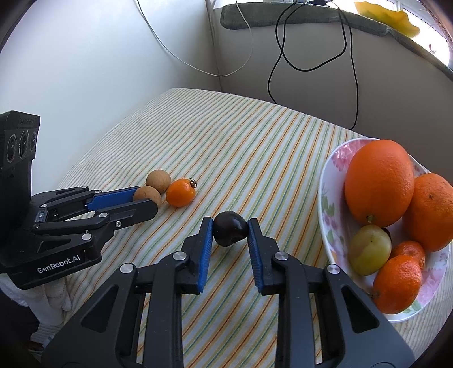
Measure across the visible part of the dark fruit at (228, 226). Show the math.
Physical span ≈ 2.4 cm
Opposite edges: (221, 212), (236, 242)
Apparent span = √((236 - 221)² + (242 - 212)²) = 34 px
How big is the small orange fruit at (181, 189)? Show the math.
Physical span ≈ 2.6 cm
Opposite edges: (181, 178), (181, 206)
Apparent span = 206 - 178 = 28 px
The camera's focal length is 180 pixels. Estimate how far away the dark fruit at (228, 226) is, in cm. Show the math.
Distance = focal length × physical span / apparent span = 180 × 2.4 / 34 = 12.7 cm
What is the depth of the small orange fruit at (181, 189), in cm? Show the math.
Distance = focal length × physical span / apparent span = 180 × 2.6 / 28 = 16.7 cm
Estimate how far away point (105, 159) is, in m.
0.229
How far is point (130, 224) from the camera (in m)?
0.117
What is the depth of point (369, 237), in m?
0.077
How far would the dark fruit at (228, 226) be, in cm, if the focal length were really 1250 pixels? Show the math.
Distance = focal length × physical span / apparent span = 1250 × 2.4 / 34 = 88.2 cm
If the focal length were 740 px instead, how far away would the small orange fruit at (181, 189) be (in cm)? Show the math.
Distance = focal length × physical span / apparent span = 740 × 2.6 / 28 = 68.7 cm
